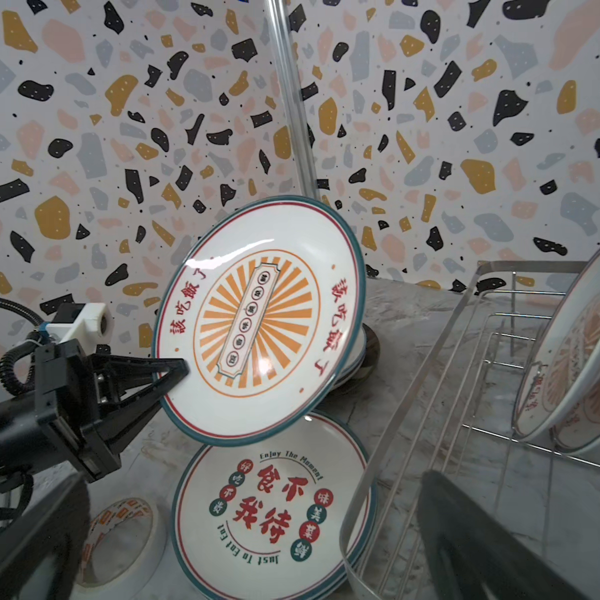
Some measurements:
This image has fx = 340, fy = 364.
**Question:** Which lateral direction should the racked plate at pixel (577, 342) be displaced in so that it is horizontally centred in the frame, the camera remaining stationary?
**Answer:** Left

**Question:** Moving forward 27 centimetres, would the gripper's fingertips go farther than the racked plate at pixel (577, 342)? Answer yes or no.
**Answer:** Yes

